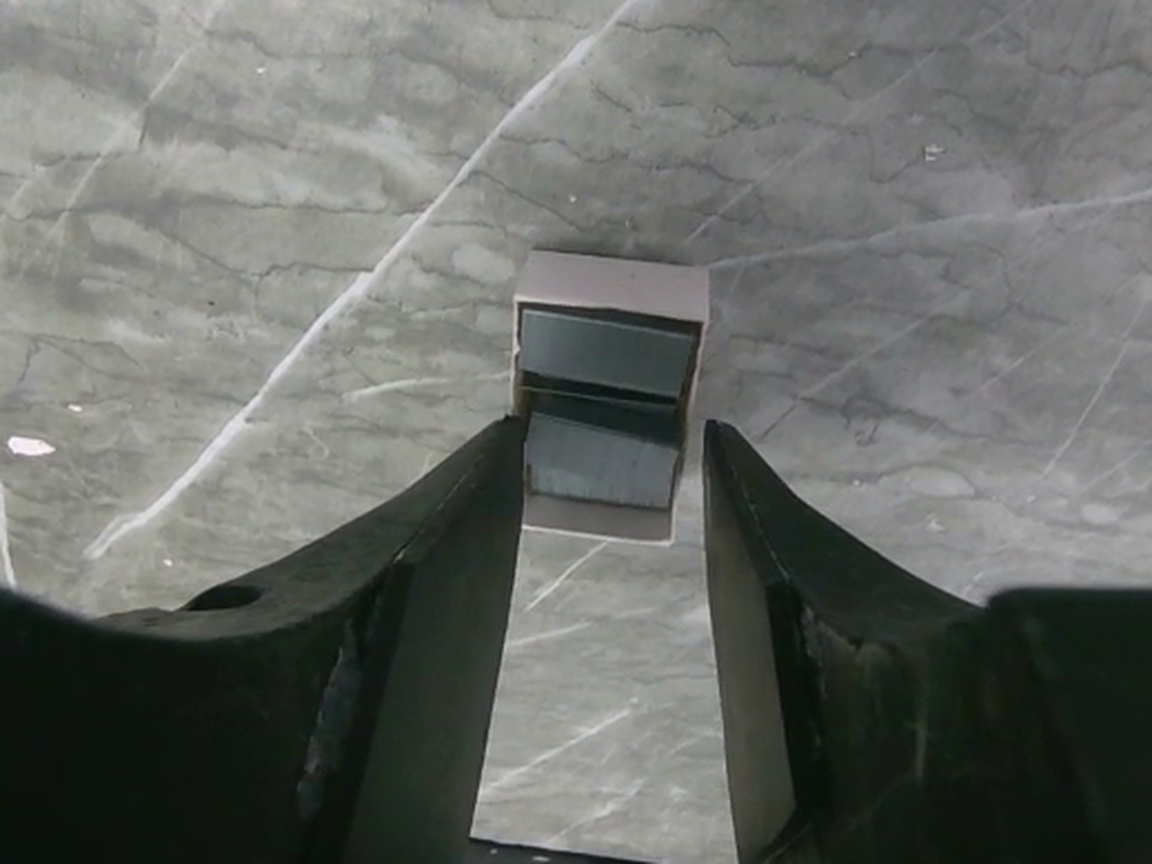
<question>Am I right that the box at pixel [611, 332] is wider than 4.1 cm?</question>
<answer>No</answer>
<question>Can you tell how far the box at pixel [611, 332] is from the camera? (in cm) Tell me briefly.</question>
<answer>The camera is 13.8 cm from the box at pixel [611, 332].</answer>
